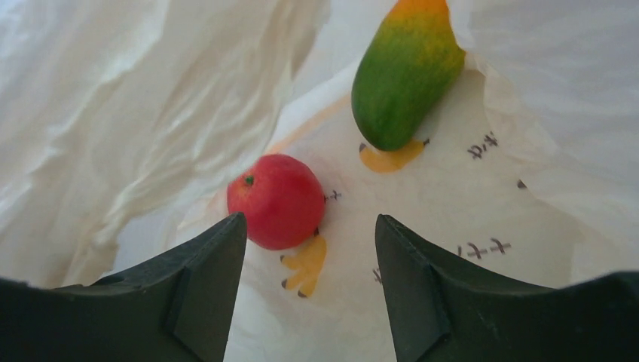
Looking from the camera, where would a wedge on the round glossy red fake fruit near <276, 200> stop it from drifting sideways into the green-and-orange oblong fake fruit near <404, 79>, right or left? Right.
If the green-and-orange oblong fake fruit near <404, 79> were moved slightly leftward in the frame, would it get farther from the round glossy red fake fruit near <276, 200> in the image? No.
